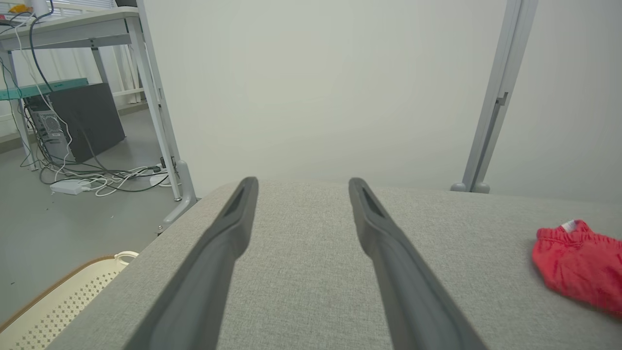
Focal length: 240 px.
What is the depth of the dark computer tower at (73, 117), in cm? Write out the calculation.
Real size ≈ 43.6 cm
Endpoints: (65, 89), (87, 159)
Apparent size = √((87 - 65)² + (159 - 89)²) = 73 px
Distance = focal length · real size / apparent size = 240 · 43.6 / 73 = 143.3 cm
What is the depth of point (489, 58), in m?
0.546
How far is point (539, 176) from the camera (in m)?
0.638
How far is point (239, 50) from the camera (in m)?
0.663
